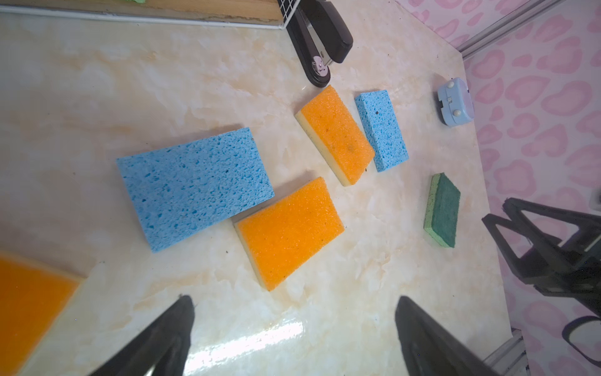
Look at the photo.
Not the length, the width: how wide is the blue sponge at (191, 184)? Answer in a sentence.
In reality, the blue sponge at (191, 184) is 73 millimeters wide.
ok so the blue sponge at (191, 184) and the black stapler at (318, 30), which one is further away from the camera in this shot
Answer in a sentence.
In this photo, of the blue sponge at (191, 184) and the black stapler at (318, 30), the more distant one is the black stapler.
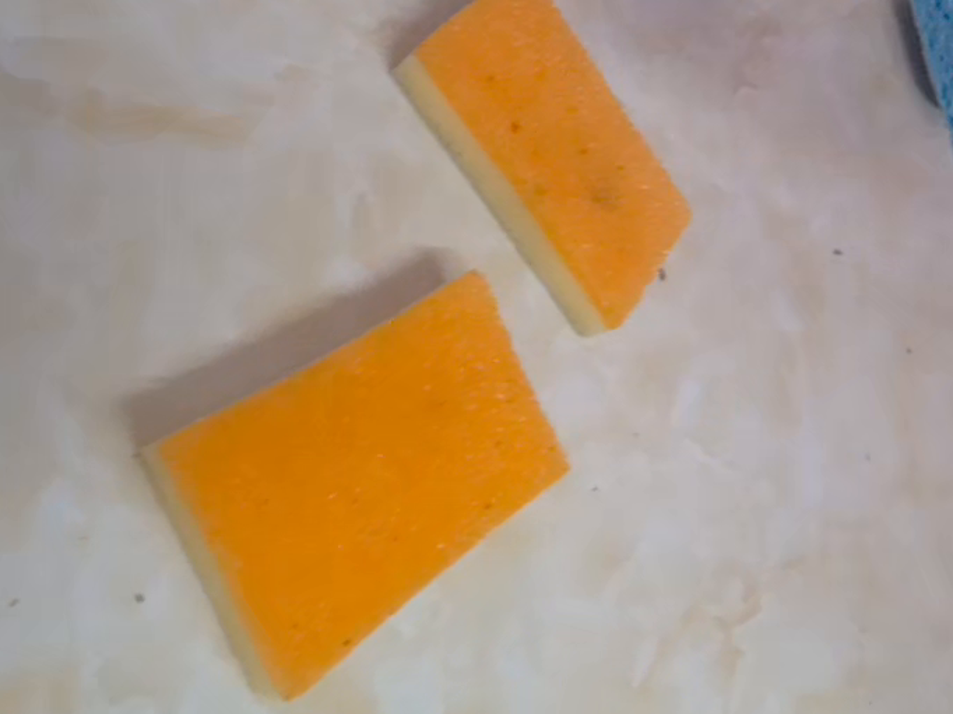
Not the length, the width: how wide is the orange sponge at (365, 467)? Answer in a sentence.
In reality, the orange sponge at (365, 467) is 67 millimeters wide.
